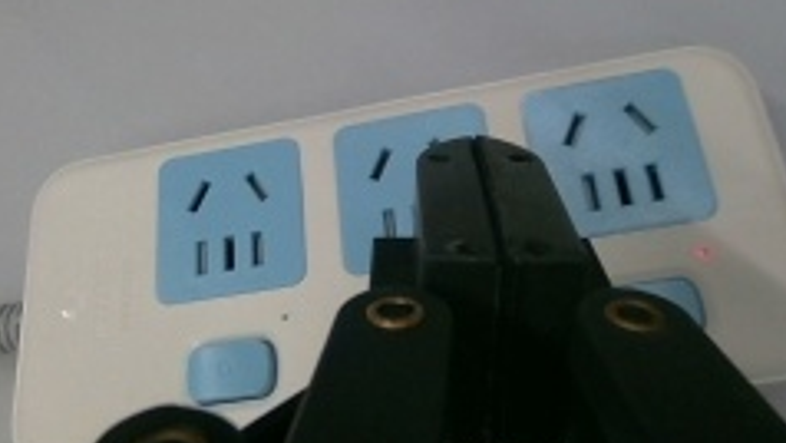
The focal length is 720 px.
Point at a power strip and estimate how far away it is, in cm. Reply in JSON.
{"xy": [203, 236], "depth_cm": 15.7}
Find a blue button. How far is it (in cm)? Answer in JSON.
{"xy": [232, 368], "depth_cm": 14.4}
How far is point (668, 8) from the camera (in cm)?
18.8
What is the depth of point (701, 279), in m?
0.135
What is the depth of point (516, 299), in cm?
7.0
